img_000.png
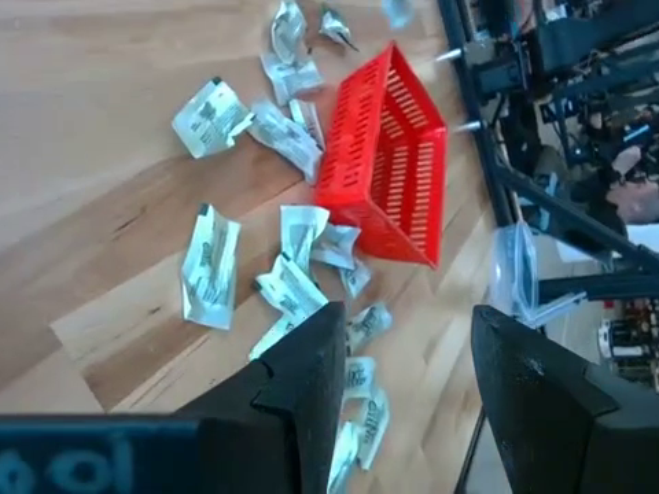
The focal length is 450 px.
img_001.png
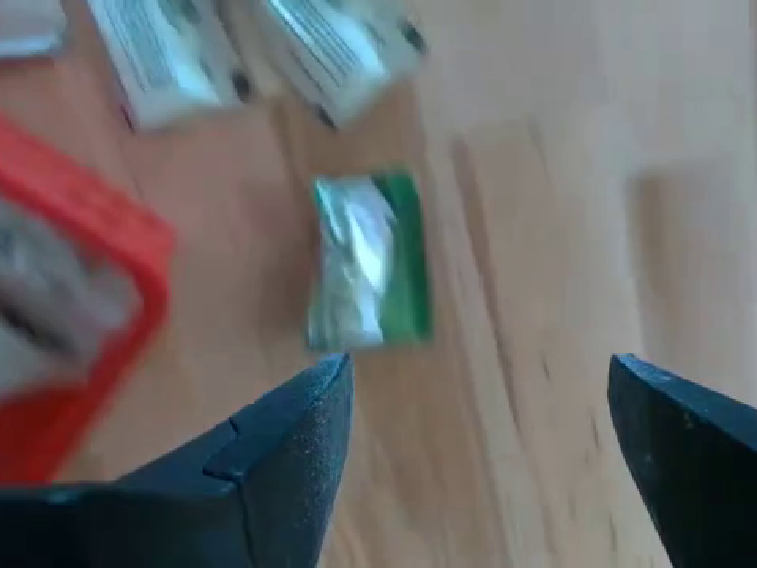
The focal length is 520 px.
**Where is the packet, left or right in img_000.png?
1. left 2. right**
1

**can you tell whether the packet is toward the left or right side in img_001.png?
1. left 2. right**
1

